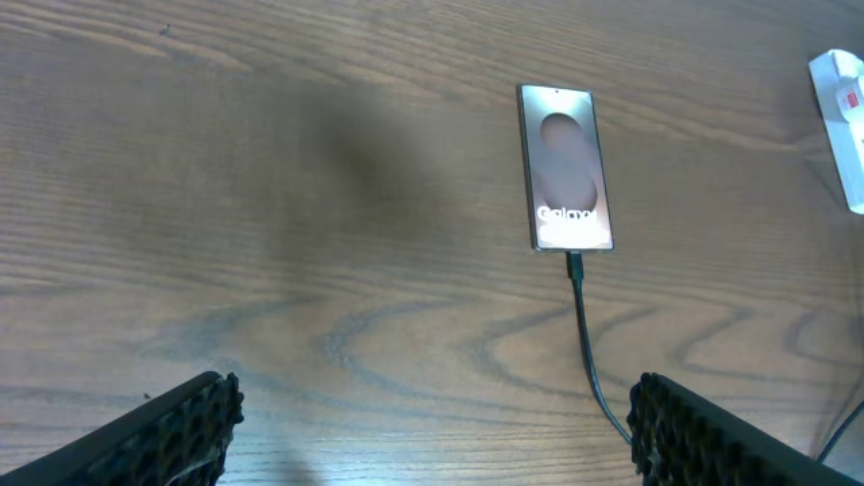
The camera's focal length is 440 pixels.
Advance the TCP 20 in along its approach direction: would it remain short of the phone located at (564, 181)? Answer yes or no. no
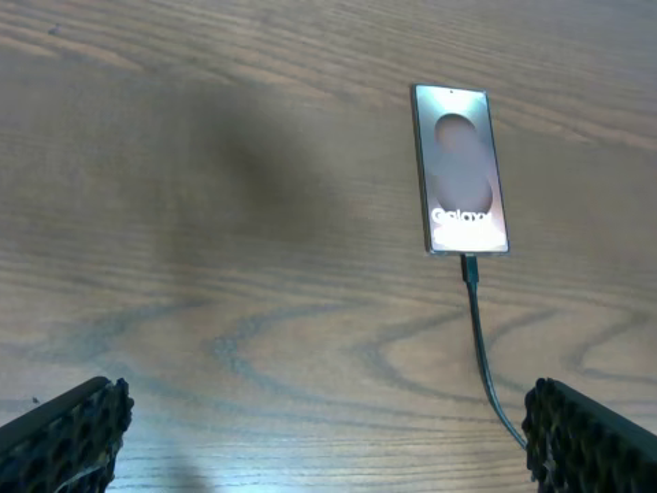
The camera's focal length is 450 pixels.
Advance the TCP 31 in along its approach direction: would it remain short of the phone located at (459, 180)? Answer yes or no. no
